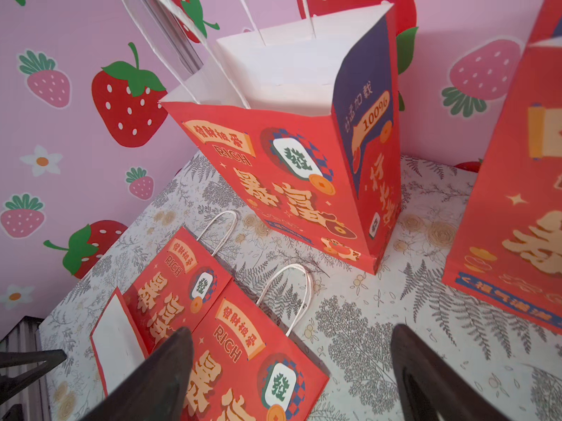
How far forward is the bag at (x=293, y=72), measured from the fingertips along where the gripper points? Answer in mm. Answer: ~232 mm
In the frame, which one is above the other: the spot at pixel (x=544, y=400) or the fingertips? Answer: the fingertips
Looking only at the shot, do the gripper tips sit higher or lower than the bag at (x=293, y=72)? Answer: lower
